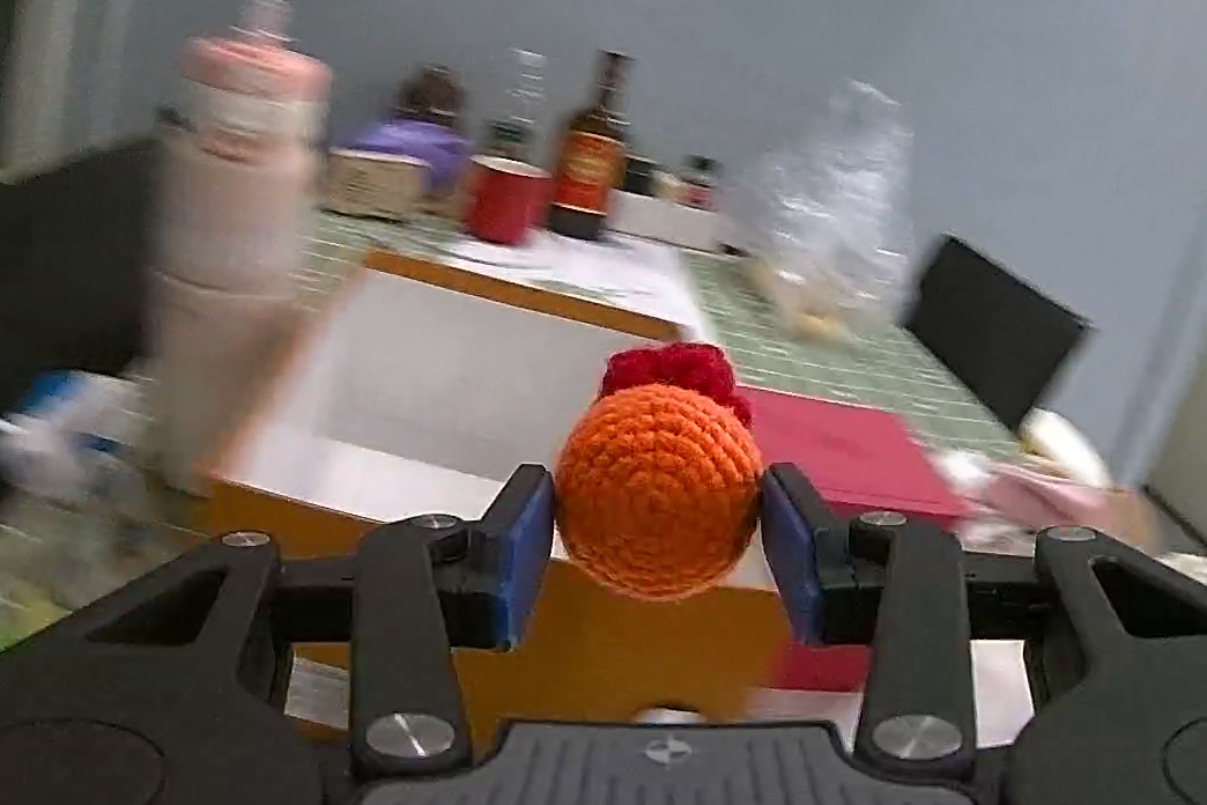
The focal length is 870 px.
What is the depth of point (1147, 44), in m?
1.410
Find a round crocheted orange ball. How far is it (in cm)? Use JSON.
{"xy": [659, 470], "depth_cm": 13.3}
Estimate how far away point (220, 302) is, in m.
0.383
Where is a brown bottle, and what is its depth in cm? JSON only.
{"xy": [589, 168], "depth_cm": 113.3}
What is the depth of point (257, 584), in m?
0.083
